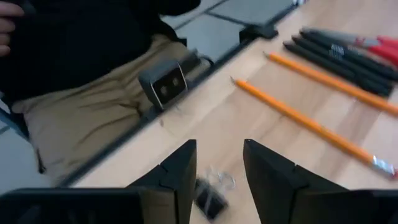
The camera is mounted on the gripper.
to point at the black binder clip near (x=210, y=198) how must the gripper move in left right and up down
(Unit: mm)
2 millimeters to the left / 68 millimeters down
What's the approach distance from the fingertips to the black binder clip near (x=210, y=198) (mm)?
34 millimeters
